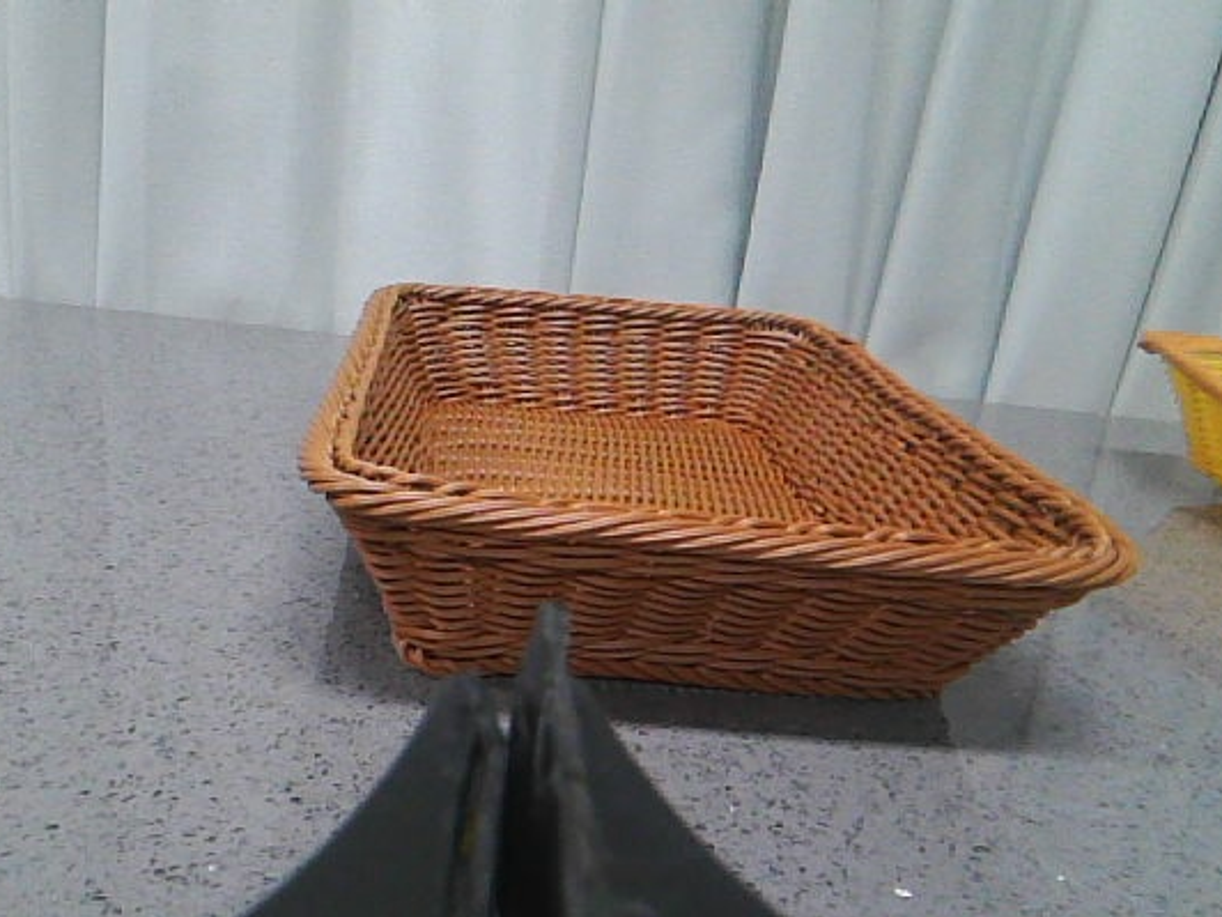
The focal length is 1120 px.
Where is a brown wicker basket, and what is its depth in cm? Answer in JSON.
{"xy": [830, 550], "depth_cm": 29.7}
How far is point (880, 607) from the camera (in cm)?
31.4
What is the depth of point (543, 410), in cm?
60.1
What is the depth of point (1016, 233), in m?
0.782
